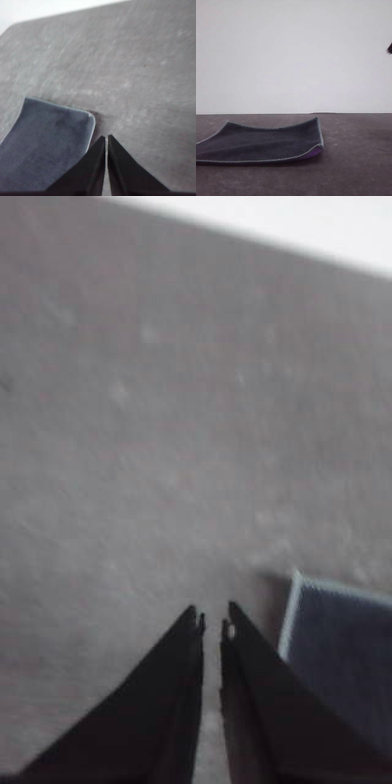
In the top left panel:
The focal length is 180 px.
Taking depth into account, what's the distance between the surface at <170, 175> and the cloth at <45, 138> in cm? 26.0 centimetres
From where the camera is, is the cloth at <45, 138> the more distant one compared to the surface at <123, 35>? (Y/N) N
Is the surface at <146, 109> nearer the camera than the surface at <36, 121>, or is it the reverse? the surface at <146, 109>
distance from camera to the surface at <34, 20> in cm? 85.5 centimetres
